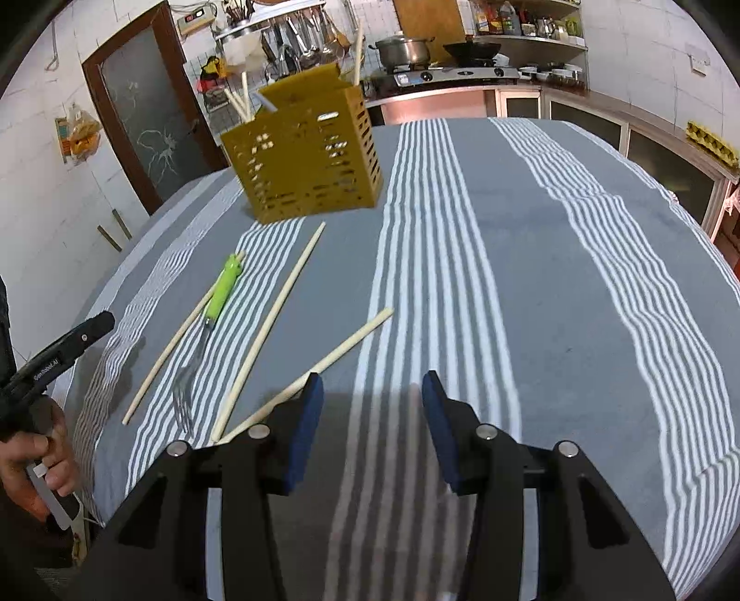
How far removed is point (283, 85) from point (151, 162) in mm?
1647

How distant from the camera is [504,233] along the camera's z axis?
208mm

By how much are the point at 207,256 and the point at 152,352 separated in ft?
0.454

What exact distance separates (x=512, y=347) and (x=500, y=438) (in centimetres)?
8.5

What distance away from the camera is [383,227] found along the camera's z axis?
0.250 metres

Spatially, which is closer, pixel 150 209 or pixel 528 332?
pixel 528 332

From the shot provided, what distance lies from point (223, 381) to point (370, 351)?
4.17 inches

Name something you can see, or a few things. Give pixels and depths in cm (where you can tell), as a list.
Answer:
- dark door [144,120]
- long chopstick [268,323]: 19.9 cm
- pot [403,51]
- fork [218,301]: 22.4 cm
- holder [305,157]: 25.5 cm

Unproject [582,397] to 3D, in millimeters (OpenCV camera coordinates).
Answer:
(111, 49, 112)

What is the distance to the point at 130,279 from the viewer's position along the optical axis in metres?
0.341

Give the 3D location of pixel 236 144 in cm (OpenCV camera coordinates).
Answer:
(-14.4, -17.2, 24.6)

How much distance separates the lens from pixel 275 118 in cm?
22.3

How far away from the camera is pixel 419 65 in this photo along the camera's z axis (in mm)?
980

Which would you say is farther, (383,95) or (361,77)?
(361,77)

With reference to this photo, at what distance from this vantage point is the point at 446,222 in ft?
0.766

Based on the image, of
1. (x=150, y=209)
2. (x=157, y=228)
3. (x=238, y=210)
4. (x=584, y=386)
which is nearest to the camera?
(x=584, y=386)

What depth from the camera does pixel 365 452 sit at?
12.6 cm

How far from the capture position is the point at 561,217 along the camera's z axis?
0.673ft
